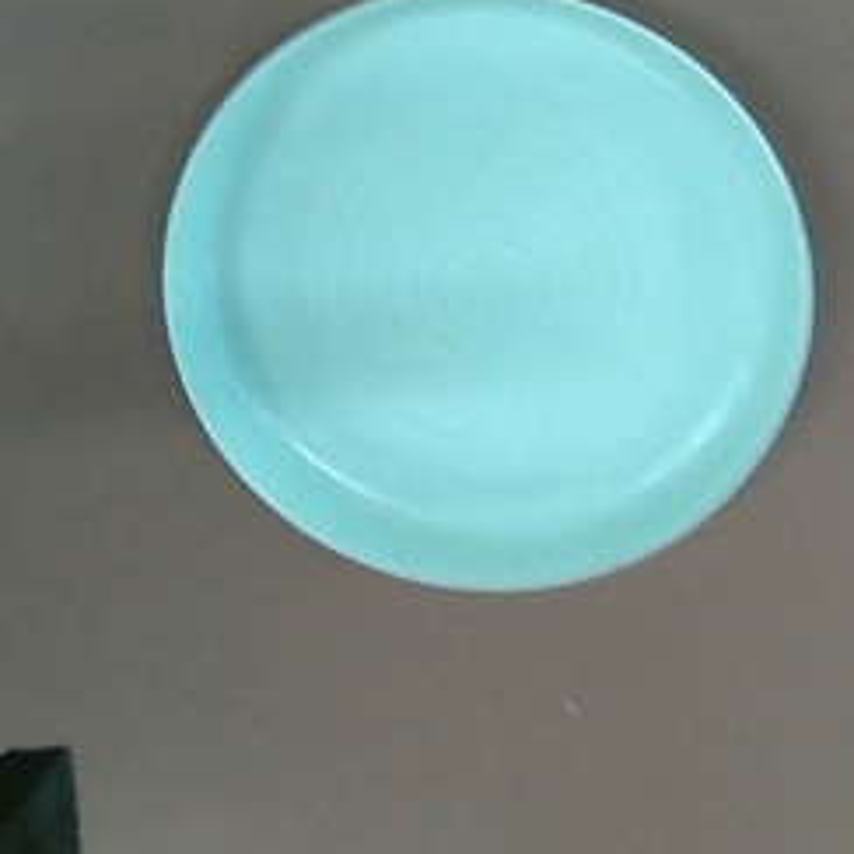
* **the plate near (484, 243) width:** 188 mm
